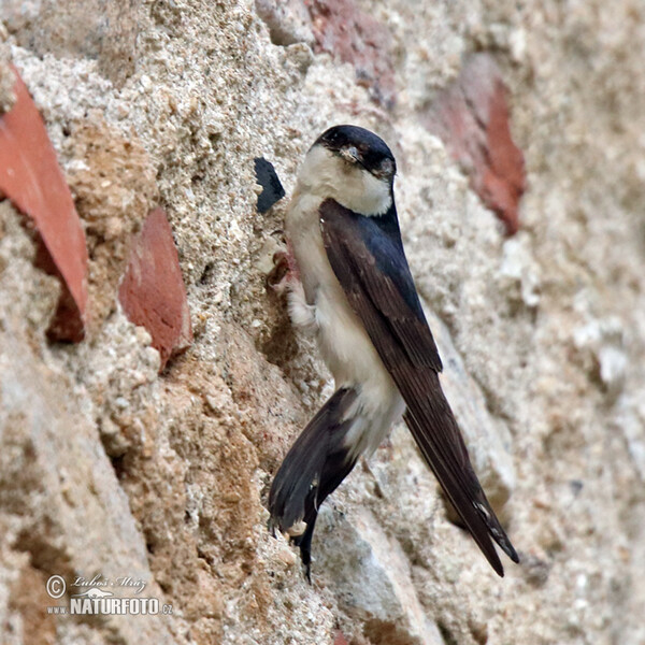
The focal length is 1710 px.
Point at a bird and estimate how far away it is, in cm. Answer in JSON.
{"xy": [366, 341], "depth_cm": 46.1}
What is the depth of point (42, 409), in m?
0.306
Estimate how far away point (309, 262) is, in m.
0.471
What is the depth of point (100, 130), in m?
0.347
